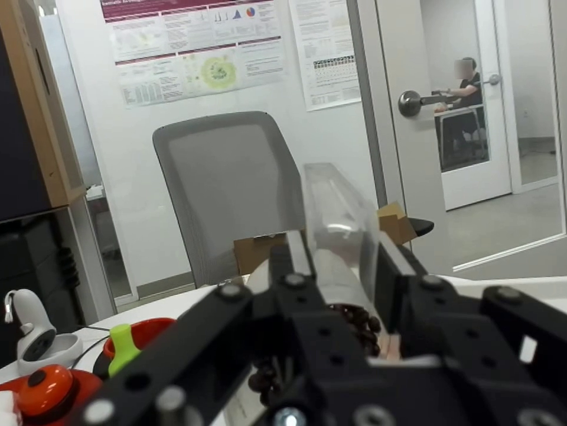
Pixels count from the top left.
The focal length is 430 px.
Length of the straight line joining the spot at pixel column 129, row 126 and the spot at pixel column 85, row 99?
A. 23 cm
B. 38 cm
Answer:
A.
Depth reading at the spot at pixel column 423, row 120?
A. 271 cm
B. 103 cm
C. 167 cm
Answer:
C.
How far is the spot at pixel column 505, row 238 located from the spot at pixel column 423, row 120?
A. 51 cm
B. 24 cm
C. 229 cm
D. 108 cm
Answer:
D.
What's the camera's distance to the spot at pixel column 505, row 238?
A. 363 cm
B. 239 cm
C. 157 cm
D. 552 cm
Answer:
B.
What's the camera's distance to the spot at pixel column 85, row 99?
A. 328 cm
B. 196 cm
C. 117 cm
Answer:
B.
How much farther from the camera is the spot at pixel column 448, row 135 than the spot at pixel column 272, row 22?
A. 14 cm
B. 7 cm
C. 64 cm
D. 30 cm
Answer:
C.
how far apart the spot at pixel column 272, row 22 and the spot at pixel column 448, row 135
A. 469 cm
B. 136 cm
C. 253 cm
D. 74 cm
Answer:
B.
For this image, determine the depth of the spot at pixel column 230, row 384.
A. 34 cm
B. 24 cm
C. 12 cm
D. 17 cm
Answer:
C.
